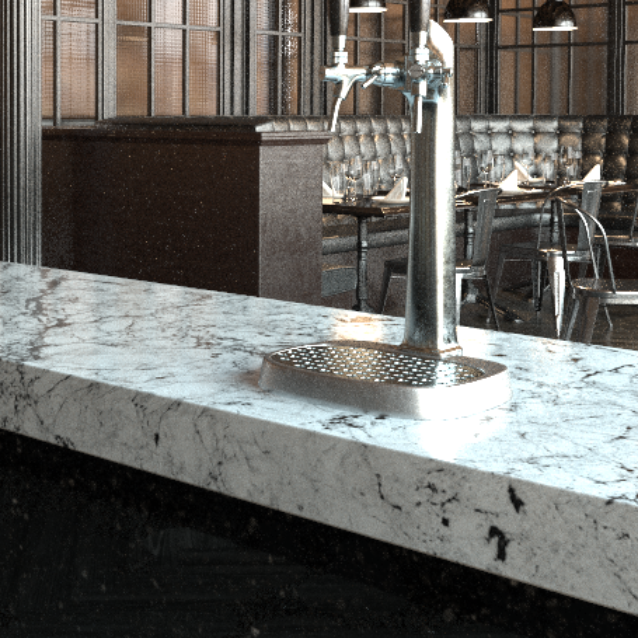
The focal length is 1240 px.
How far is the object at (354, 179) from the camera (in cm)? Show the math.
Edge pixels: (355, 156), (355, 202)
Physical size ≈ 24.5 cm
Size in the image = 202 - 156 = 46 px
Distance from the camera = focal length × physical size / size in the image = 1240 × 24.5 / 46 = 660.4 cm
